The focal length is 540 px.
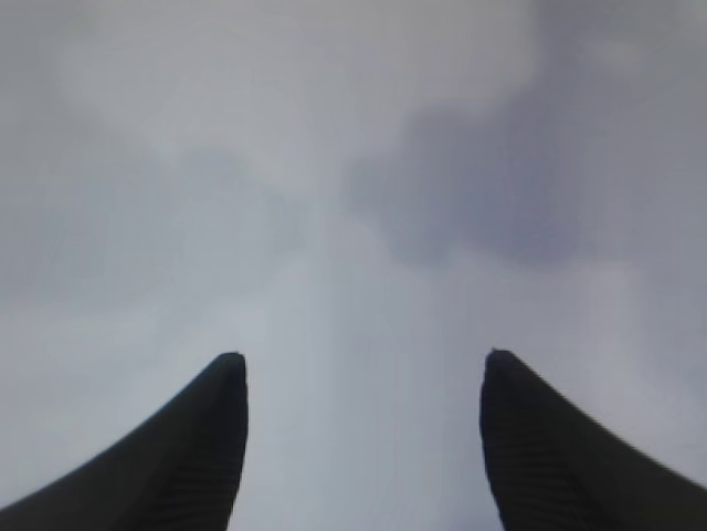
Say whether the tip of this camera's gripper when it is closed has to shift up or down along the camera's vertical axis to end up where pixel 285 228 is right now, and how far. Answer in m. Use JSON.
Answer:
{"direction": "up", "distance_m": 0.040}

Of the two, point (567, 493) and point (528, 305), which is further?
point (528, 305)

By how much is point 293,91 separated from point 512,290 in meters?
0.125

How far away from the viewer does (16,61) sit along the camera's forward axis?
0.746 feet

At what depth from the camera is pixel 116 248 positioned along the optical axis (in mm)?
232

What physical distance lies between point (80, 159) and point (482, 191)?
17.0 centimetres

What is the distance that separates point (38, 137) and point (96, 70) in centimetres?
3.7

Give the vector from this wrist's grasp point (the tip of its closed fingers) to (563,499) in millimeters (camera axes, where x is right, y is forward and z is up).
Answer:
(28, -42, -4)

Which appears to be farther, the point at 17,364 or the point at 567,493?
the point at 17,364

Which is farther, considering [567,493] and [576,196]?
[576,196]

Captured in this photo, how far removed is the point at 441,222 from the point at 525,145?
48mm

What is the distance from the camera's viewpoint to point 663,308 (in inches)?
9.17

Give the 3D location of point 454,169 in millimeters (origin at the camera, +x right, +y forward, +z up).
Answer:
(43, 230, 33)

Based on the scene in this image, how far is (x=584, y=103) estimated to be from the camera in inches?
8.99

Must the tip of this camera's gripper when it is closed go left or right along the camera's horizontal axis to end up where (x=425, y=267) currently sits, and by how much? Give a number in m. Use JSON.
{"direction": "right", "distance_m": 0.029}

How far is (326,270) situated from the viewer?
232 mm

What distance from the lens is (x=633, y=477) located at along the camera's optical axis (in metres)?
0.072

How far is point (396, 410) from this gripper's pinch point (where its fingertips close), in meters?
0.122

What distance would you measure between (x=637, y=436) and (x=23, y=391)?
0.264m

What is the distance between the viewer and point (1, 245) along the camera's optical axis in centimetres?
23.1

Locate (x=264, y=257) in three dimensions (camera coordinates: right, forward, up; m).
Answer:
(-0.038, 0.232, -0.004)

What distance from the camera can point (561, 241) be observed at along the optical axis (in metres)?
0.231

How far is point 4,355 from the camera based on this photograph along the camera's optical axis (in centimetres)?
23.4

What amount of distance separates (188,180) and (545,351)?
6.62 inches

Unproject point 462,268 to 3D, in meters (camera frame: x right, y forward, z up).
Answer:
(0.046, 0.232, -0.009)
